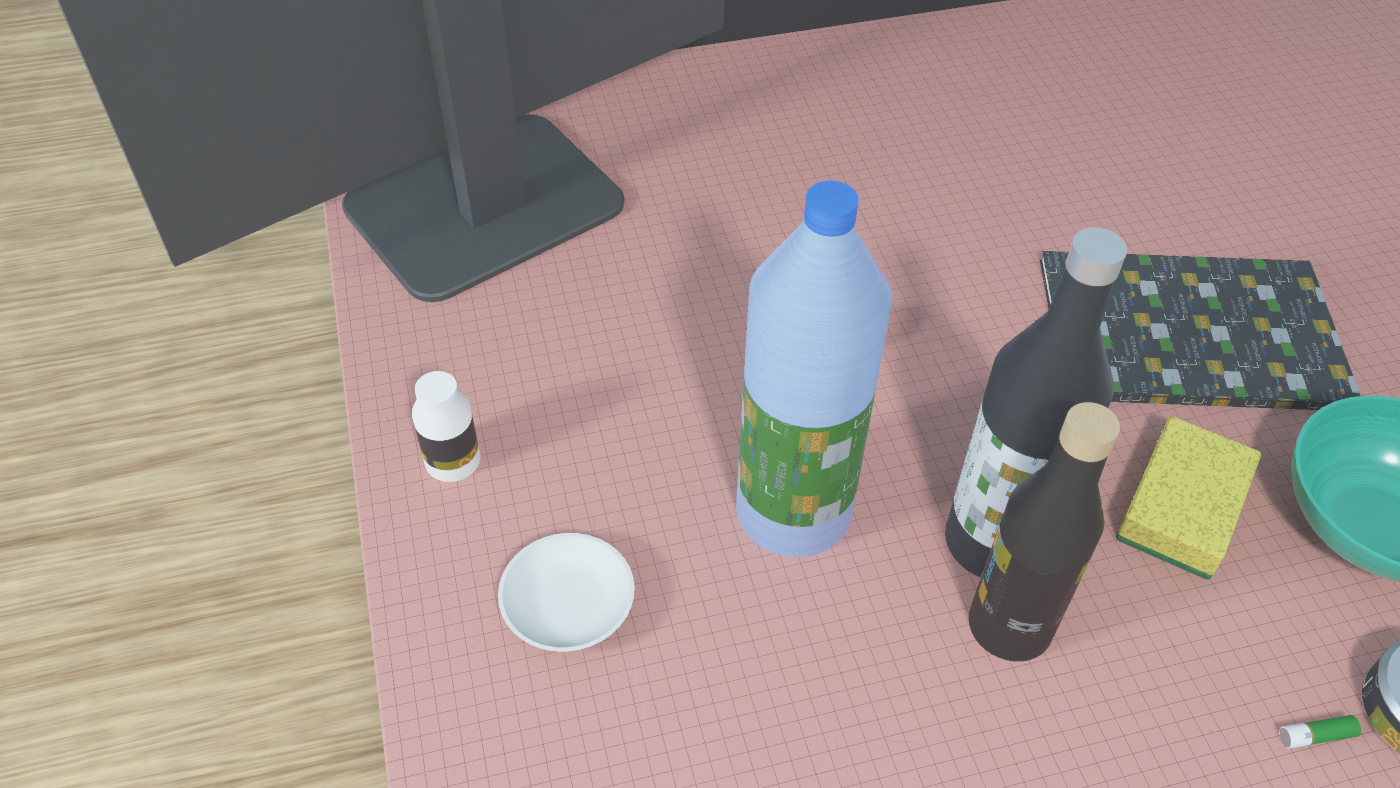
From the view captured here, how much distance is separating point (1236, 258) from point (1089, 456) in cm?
49.7

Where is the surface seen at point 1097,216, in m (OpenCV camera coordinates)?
(0.367, -0.164, 1.168)

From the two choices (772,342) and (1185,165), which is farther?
(1185,165)

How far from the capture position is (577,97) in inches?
49.99

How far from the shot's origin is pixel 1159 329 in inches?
41.88

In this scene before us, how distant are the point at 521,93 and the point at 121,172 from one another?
133.4 cm

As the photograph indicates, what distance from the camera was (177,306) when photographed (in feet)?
6.40

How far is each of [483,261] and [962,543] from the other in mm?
481

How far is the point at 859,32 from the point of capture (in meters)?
1.34

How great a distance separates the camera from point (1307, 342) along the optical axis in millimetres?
1056

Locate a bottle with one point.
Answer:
(1036, 394)

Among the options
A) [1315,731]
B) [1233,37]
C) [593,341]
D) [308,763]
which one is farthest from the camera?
[308,763]

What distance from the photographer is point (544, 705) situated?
85.5 centimetres

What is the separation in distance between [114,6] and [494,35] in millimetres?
284

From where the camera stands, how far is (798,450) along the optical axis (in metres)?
0.83

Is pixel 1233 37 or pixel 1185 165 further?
pixel 1233 37

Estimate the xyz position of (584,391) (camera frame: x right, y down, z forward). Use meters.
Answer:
(-0.094, -0.002, 1.028)

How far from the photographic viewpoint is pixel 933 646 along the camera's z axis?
0.89 m
